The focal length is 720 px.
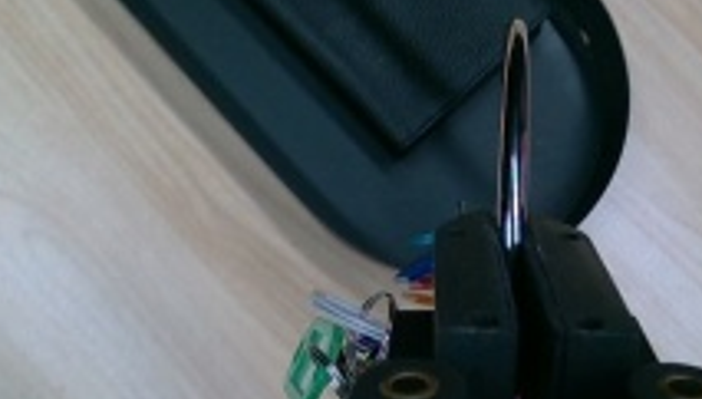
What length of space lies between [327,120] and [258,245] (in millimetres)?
63

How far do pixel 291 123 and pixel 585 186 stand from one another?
133 millimetres

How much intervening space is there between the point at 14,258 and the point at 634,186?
27.2 centimetres

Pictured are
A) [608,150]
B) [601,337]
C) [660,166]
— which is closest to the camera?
[601,337]

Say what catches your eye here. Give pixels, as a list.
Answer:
- metal key ring [515,136]

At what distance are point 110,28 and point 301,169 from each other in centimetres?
10.1

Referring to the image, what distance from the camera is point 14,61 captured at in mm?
326

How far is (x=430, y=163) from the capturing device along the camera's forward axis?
0.32m

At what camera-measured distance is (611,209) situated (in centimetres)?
32.1

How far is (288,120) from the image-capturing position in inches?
12.70

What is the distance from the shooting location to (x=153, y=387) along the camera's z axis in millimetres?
308

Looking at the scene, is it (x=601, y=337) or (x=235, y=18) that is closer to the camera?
(x=601, y=337)

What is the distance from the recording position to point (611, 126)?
306 millimetres

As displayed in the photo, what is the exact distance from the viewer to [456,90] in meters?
0.33

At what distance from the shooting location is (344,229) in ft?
1.04

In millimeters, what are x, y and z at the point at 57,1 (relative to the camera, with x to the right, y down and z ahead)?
(-122, -83, 329)

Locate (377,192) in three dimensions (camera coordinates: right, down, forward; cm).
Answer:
(1.3, -0.3, 31.9)

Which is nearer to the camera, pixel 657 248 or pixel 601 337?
pixel 601 337
